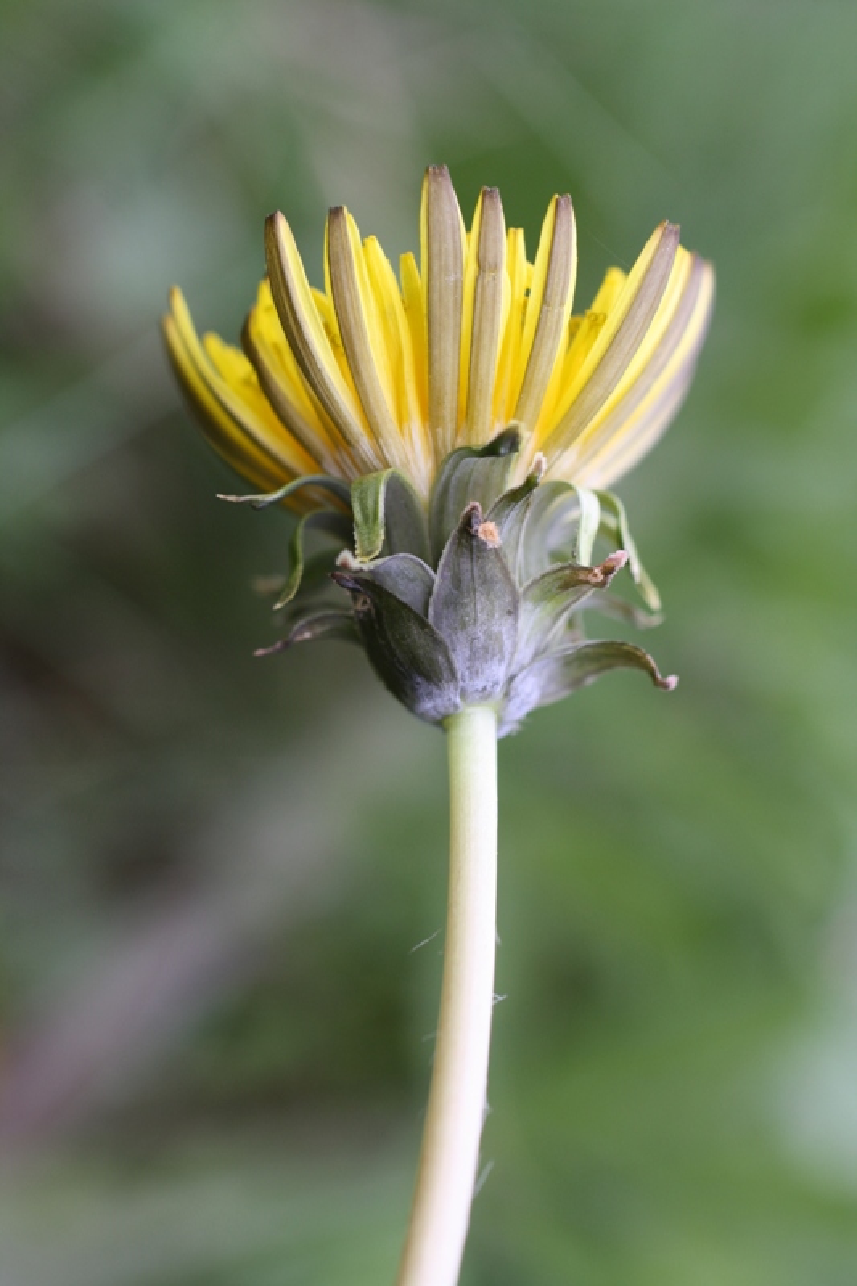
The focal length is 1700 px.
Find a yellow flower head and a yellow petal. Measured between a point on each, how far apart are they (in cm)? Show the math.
Yellow flower head: pixel (455, 442), depth ≈ 10.3 cm
Yellow petal: pixel (442, 301), depth ≈ 9.8 cm
Gap in the image plane ≈ 0.8 cm
Depth gap = 10.3 - 9.8 = 0.5 cm
Straight-line distance = √(gap in the image plane² + depth gap²) = √(0.8² + 0.5²) = 0.9 cm
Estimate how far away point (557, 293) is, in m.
0.098
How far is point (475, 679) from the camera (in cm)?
10.2
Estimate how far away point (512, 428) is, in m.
0.099
